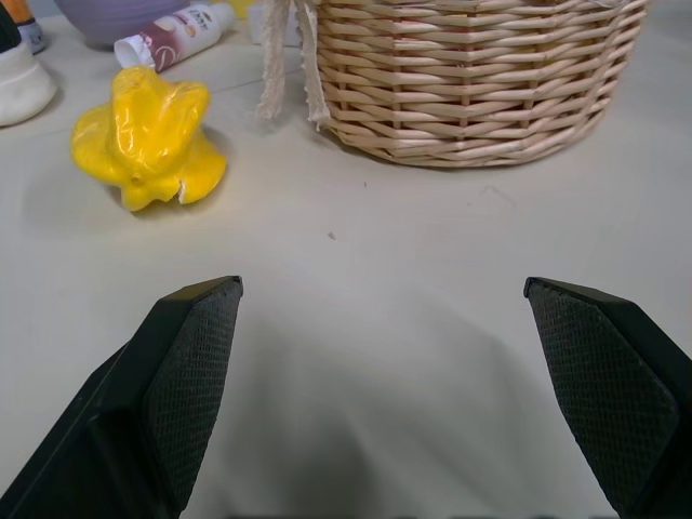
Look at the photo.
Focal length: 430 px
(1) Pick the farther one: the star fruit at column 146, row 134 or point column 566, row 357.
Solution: star fruit at column 146, row 134
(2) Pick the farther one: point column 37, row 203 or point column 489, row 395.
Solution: point column 37, row 203
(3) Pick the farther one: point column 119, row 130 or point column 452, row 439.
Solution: point column 119, row 130
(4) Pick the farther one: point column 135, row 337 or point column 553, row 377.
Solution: point column 553, row 377
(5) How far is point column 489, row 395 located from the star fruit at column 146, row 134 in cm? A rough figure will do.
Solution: 18
